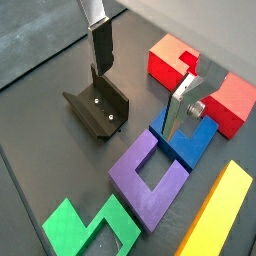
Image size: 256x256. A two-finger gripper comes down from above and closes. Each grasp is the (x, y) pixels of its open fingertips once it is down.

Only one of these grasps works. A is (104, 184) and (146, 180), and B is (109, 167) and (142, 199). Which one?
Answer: A

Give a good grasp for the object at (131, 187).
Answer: [[154, 176], [178, 209]]

